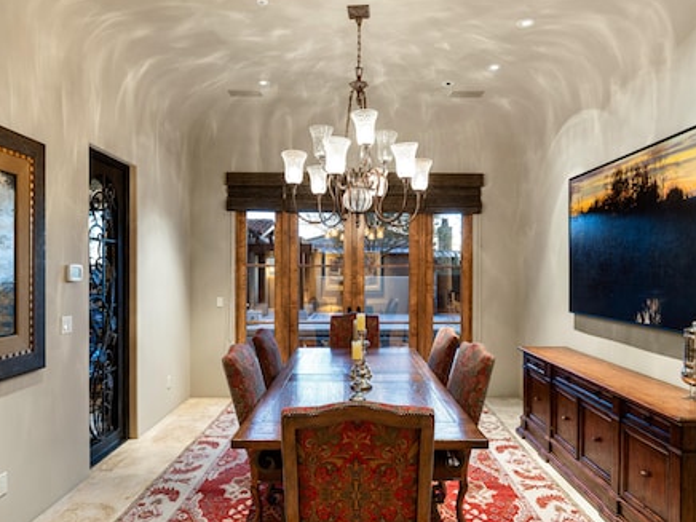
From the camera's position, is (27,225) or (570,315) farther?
(570,315)

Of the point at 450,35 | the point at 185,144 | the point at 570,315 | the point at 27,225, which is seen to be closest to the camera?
the point at 27,225

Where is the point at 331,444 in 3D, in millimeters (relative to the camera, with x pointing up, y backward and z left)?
(-600, -1654, 53)

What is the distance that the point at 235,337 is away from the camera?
5.68 meters

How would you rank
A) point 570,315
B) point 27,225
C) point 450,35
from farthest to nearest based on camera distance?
point 570,315
point 450,35
point 27,225

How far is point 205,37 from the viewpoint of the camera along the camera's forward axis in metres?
3.70

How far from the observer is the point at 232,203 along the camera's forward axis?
18.5ft

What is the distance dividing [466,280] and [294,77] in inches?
112

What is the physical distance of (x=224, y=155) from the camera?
18.7 ft

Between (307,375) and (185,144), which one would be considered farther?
(185,144)

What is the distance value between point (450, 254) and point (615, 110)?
245cm

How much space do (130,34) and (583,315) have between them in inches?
156

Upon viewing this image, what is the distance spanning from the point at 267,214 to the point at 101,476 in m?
3.13

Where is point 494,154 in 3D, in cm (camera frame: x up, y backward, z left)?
(119, -566, -163)

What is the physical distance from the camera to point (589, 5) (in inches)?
123

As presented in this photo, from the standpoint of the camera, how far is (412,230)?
5.73m

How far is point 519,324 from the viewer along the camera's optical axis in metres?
5.62

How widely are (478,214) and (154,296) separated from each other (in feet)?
11.4

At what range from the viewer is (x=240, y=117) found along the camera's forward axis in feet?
18.2

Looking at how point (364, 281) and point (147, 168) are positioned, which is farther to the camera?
point (364, 281)

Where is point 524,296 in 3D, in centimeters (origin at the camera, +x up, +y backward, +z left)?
(-39, -554, -194)

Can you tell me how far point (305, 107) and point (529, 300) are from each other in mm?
3137

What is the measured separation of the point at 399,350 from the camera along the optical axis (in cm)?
412
